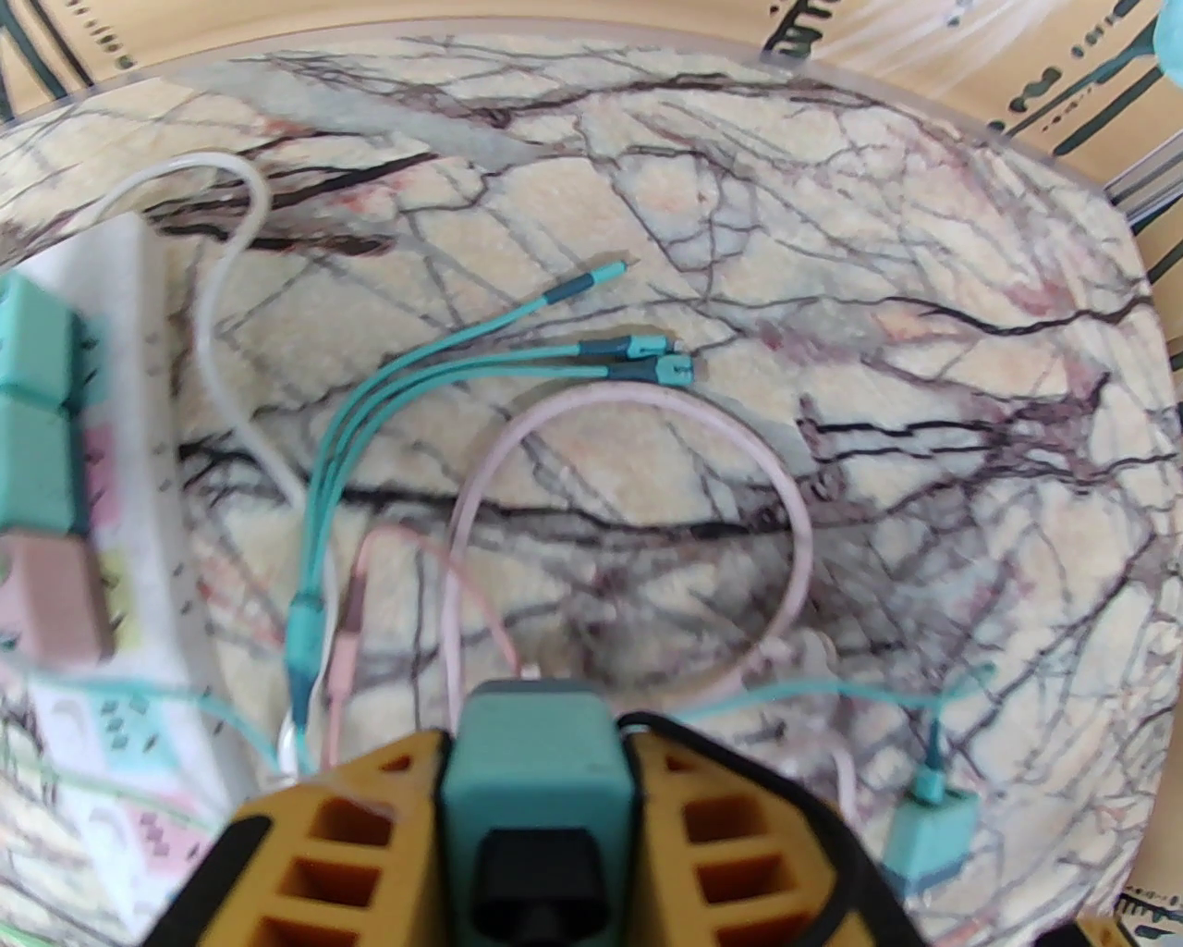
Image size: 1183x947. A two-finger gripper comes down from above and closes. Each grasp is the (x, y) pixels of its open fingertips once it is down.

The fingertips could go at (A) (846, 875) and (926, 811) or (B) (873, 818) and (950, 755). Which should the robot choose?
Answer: B

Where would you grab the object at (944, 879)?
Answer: [[880, 817], [972, 782]]

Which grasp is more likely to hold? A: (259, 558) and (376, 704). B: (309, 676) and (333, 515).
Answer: A

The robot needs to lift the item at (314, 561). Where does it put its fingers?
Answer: [[274, 591], [371, 611]]

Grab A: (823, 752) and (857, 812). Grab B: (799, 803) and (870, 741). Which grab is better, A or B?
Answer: B

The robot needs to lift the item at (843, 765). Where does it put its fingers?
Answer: [[811, 798], [860, 751]]

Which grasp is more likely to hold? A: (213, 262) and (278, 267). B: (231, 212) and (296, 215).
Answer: B

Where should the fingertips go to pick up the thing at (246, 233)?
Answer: [[195, 233], [316, 231]]

